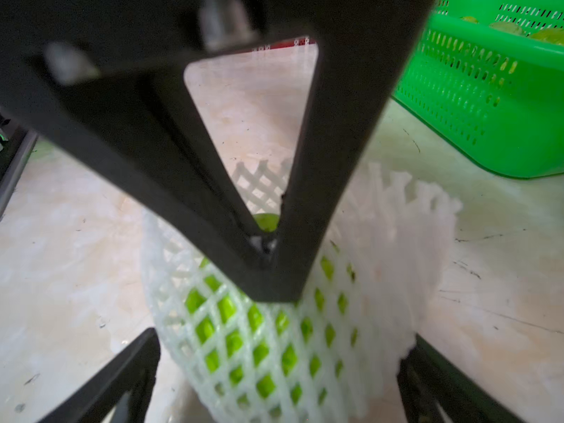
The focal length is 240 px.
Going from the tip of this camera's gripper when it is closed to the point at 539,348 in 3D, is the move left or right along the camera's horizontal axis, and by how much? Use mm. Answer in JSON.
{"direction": "right", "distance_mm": 136}

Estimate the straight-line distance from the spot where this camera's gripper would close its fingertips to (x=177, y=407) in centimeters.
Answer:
5.5

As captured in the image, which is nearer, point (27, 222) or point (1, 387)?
point (1, 387)

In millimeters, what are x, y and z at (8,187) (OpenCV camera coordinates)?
(-238, -20, 194)

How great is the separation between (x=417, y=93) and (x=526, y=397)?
0.881 ft

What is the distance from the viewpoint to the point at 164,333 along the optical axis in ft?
0.258

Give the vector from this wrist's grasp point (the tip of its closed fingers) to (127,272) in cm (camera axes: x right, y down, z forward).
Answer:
(-9.5, -1.3, 5.1)

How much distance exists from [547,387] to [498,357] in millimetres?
19

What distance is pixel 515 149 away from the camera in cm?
20.1

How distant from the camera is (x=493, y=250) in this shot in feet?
0.558

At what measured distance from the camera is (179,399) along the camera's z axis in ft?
0.350

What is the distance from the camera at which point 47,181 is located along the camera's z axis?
0.202m

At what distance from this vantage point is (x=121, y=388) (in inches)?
2.89

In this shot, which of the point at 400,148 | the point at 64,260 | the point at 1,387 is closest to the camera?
the point at 1,387

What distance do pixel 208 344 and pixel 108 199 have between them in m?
0.175

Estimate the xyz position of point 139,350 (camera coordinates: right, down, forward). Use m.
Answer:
(-0.050, 0.046, 0.082)

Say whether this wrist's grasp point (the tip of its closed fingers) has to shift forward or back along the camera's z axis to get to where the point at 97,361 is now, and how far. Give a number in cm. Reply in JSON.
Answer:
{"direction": "forward", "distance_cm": 1.9}

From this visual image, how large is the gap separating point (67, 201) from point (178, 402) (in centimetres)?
17.7

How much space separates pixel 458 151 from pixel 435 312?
185 millimetres

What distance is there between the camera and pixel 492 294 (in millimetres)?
148

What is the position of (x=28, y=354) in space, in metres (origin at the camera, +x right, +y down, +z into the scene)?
(-0.129, 0.067, 0.115)

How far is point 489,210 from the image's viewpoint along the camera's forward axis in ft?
0.644

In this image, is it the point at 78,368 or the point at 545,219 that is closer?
the point at 78,368

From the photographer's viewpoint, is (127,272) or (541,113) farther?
(541,113)

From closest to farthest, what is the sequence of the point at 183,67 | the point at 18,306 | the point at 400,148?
the point at 183,67
the point at 18,306
the point at 400,148

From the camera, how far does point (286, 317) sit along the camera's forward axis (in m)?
0.071
